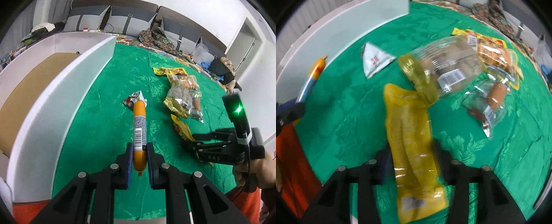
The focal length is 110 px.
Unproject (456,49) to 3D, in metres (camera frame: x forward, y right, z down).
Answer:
(0.100, 0.050, -0.074)

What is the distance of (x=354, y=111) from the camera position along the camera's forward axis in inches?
5.51

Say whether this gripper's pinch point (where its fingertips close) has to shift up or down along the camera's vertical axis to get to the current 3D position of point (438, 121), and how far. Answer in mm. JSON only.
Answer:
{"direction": "up", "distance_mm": 26}

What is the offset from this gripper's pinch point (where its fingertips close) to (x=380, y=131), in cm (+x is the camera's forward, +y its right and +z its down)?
(0.2, -4.2, -1.4)

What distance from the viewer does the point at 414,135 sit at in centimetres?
10.8

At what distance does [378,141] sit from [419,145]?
56 mm

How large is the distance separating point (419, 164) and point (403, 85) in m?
0.108

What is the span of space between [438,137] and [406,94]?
66 millimetres

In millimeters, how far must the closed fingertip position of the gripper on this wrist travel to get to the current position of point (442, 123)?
45

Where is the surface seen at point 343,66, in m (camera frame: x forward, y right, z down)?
(0.171, -0.142, -0.099)

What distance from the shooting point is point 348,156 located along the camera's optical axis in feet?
0.395

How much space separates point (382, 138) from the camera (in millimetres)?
128

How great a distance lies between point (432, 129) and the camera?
5.16 inches

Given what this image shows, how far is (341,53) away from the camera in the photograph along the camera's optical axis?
18.4 centimetres

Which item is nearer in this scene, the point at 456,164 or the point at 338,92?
the point at 456,164

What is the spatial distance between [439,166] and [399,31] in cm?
28.0

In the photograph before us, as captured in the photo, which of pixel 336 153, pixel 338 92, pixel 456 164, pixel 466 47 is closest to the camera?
pixel 456 164

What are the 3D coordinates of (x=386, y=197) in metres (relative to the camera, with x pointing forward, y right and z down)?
(0.104, -0.033, 0.108)

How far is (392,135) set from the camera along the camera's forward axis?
10.8 cm

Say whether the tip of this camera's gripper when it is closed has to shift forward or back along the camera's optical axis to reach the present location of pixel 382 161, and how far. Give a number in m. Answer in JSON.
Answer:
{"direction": "back", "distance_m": 0.048}

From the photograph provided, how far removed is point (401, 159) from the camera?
100 millimetres

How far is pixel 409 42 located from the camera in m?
0.185

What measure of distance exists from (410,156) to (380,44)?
0.726 ft

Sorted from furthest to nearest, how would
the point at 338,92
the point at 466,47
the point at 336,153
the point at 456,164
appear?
the point at 338,92 → the point at 336,153 → the point at 466,47 → the point at 456,164

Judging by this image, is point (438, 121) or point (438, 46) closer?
point (438, 46)

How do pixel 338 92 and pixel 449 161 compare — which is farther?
pixel 338 92

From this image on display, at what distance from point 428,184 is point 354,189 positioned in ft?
0.341
